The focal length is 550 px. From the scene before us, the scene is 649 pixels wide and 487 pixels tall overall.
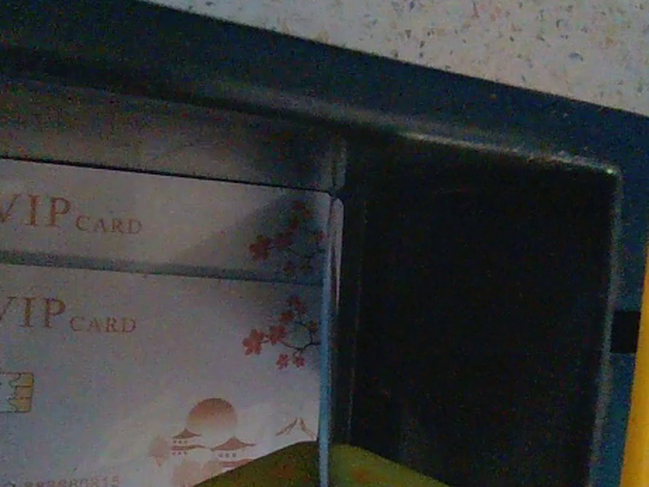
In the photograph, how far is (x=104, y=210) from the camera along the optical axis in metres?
0.120

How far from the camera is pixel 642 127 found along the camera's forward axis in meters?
0.087

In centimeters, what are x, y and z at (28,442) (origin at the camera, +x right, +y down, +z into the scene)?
(-6.4, 4.3, 11.4)

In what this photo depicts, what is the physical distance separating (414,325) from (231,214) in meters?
0.051

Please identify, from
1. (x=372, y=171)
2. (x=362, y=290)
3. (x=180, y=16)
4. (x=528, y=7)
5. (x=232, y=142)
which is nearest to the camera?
(x=180, y=16)

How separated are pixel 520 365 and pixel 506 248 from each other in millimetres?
22

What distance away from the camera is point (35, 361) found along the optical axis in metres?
0.115

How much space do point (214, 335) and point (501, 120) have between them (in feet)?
0.276

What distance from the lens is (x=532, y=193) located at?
0.097 meters

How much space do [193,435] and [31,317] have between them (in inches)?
1.81

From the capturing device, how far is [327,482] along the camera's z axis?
0.072 meters

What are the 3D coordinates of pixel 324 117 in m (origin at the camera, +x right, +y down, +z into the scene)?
(0.000, -0.015, 0.066)

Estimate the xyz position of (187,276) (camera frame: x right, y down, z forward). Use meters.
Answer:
(-0.032, 0.008, 0.128)

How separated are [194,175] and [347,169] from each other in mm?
41

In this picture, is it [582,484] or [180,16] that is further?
[582,484]

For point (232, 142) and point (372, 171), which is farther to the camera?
point (372, 171)

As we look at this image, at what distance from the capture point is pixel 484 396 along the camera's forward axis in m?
0.106

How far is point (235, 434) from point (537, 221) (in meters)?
0.086

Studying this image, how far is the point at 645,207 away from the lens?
88 millimetres

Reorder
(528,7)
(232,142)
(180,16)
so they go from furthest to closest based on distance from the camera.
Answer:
(528,7), (232,142), (180,16)

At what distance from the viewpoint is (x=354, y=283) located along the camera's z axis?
0.480ft

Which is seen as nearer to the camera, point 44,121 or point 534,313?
point 44,121

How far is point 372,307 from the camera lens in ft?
0.464
